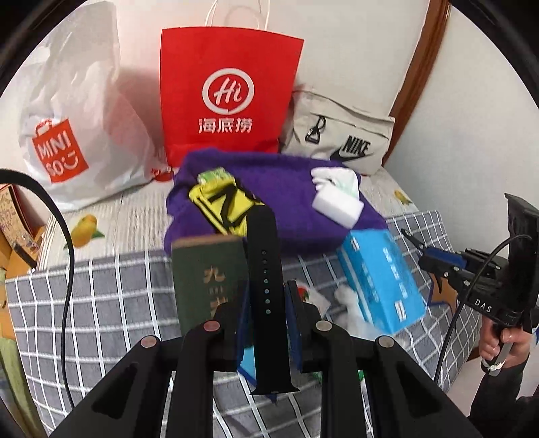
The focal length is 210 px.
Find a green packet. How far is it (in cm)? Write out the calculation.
Position in the image: (216, 174)
Opposite edges: (197, 179), (227, 171)
Size in the image = √((227 - 197)² + (179 - 171)²) = 31 px
Actual size ≈ 5.2 cm
Depth = focal length × actual size / size in the image = 210 × 5.2 / 31 = 35.2 cm
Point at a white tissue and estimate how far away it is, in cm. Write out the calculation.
Position in the image: (341, 207)
Opposite edges: (316, 193), (359, 217)
Size in the image = √((359 - 316)² + (217 - 193)²) = 49 px
Actual size ≈ 8.3 cm
Depth = focal length × actual size / size in the image = 210 × 8.3 / 49 = 35.6 cm
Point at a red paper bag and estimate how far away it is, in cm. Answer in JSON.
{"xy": [227, 81], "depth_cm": 26.1}
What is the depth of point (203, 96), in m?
0.273
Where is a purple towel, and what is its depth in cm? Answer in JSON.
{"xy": [281, 180], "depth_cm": 39.9}
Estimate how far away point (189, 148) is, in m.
0.348
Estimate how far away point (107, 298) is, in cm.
19.2
